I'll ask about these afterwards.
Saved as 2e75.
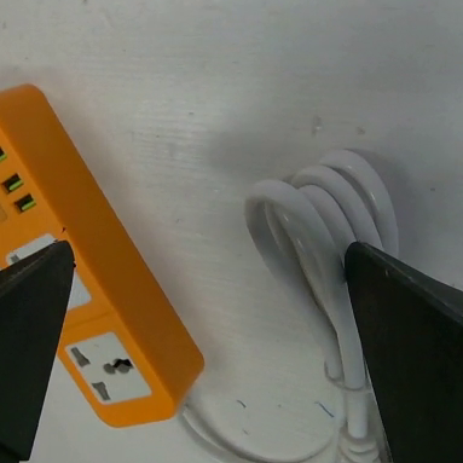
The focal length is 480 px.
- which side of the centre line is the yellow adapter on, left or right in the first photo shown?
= left
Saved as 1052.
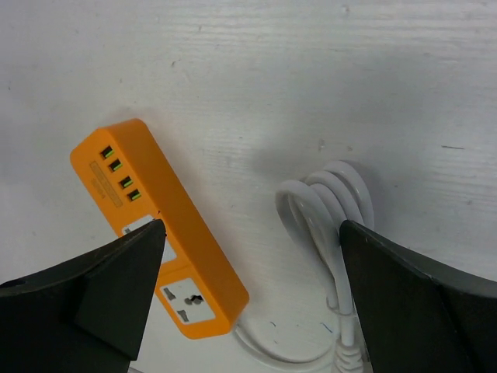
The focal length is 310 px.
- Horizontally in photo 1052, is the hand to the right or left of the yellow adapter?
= right
